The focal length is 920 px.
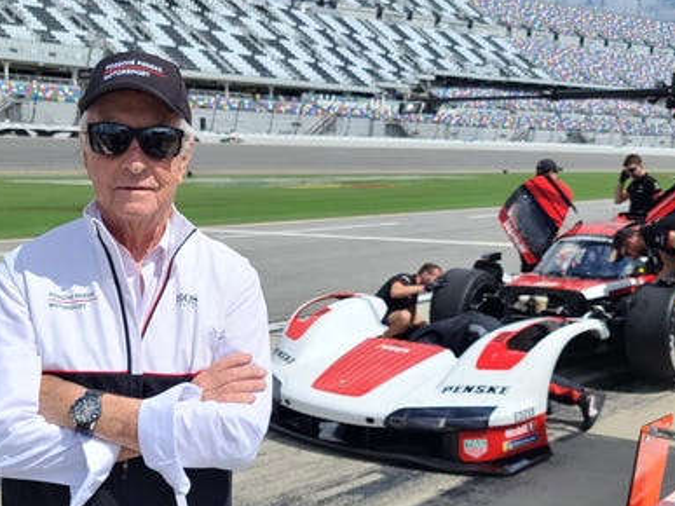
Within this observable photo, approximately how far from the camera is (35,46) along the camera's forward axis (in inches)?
2359

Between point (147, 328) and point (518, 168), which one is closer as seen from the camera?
point (147, 328)

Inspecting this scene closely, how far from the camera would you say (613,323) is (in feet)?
23.4

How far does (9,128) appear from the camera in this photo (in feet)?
152

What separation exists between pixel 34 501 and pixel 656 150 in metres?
79.0

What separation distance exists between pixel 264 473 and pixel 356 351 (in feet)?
3.78

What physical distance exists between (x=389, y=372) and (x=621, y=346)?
280 centimetres

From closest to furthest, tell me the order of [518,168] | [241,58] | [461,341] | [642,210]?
1. [461,341]
2. [642,210]
3. [518,168]
4. [241,58]

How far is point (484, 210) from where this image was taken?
78.3 ft

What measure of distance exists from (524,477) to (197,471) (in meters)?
3.32

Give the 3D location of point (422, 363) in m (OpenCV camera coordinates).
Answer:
(0.53, 0.68, 5.67)

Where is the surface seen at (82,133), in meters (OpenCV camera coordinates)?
(-0.57, -0.27, 2.09)

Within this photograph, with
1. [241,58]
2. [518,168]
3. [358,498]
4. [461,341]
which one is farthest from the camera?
[241,58]

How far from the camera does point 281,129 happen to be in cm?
6258

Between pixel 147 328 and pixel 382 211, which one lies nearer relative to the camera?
pixel 147 328

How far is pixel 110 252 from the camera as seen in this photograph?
2076mm

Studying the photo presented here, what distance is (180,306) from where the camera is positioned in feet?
6.86

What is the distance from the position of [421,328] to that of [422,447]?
1285 mm

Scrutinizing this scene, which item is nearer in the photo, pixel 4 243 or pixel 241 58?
pixel 4 243

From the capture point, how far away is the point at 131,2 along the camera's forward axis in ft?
239

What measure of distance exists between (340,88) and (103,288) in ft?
247

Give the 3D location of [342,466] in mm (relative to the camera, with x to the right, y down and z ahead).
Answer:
(30, 1203, 5169)

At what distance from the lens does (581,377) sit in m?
7.30
